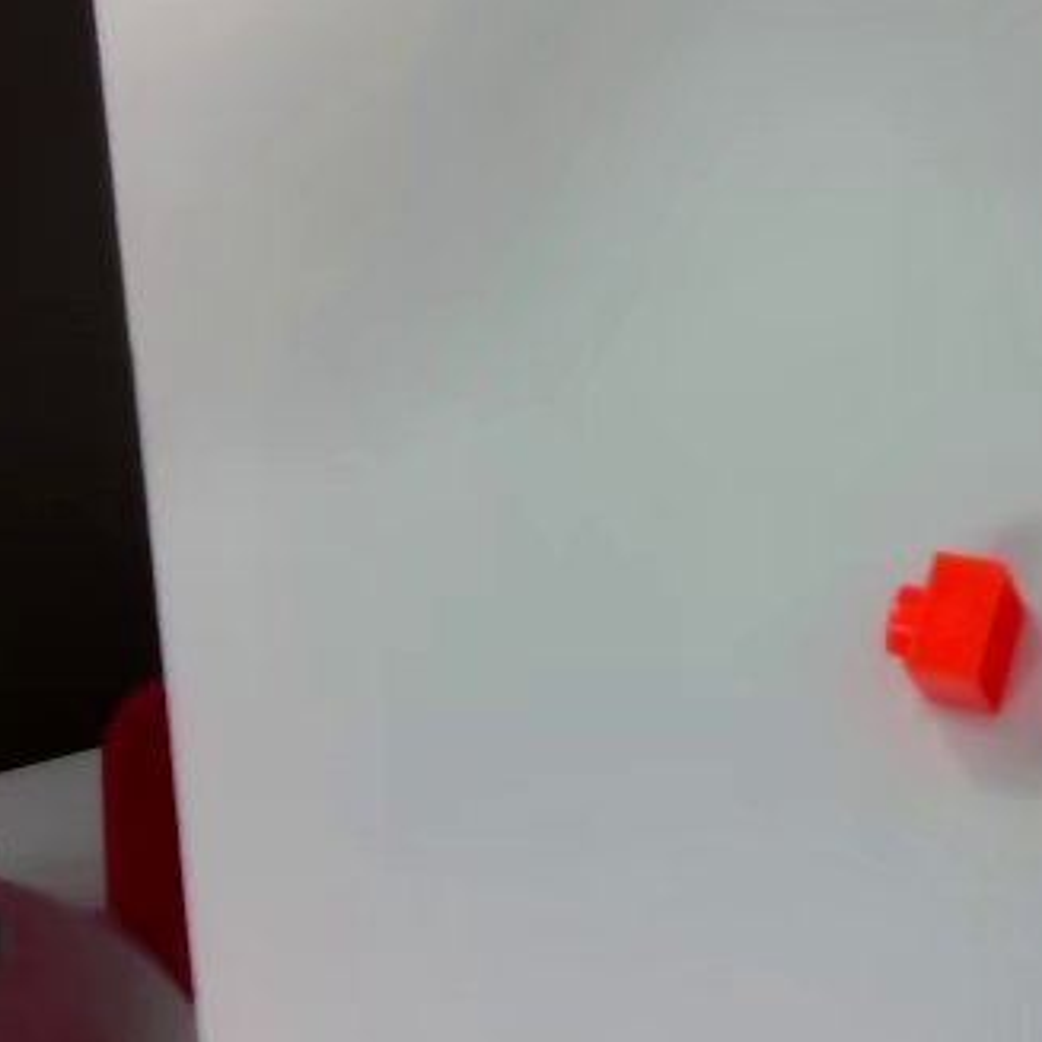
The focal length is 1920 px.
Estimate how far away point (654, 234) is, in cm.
28.2
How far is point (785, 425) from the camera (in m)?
0.267
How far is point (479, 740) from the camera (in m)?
0.262
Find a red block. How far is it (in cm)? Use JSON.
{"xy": [957, 626], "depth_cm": 23.7}
